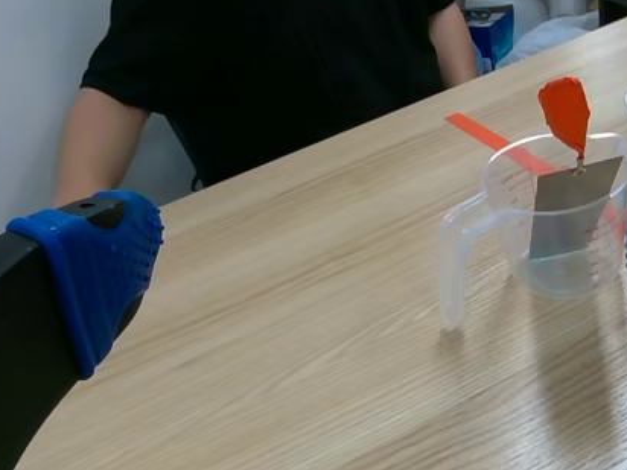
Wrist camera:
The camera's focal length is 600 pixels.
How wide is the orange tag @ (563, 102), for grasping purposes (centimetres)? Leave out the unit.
1.8
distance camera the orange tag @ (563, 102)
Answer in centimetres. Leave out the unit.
26.5
